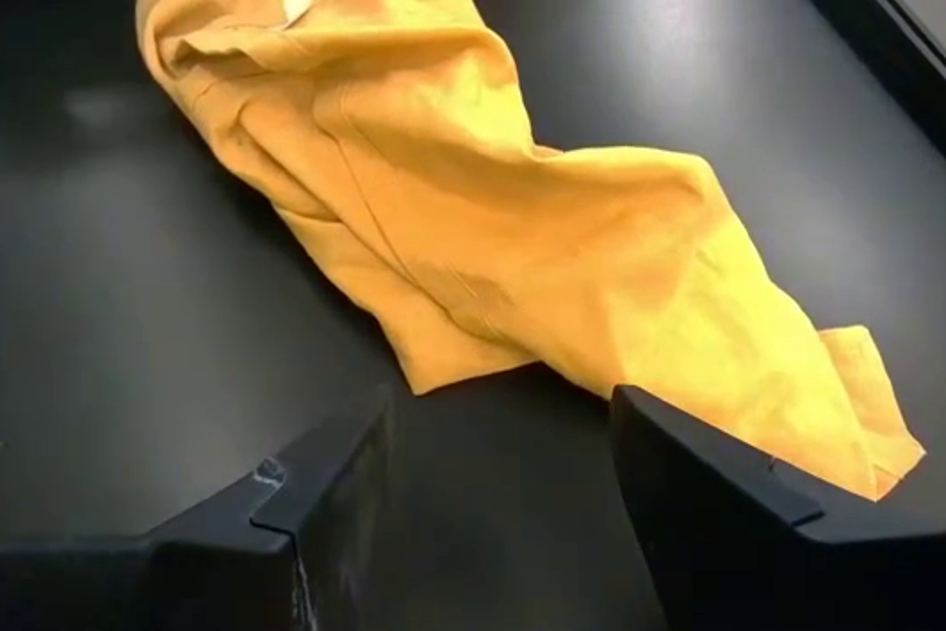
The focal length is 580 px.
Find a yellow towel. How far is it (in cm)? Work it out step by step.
Position in the image: (515, 232)
Edges: (417, 393), (583, 150)
Size in pixels = √((583 - 417)² + (393 - 150)²) = 294 px
True size ≈ 11.2 cm
Distance from the camera = focal length · true size / size in pixels = 580 · 11.2 / 294 = 22.1 cm
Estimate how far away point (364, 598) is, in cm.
20.7
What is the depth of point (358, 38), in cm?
21.1
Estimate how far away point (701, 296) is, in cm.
24.0
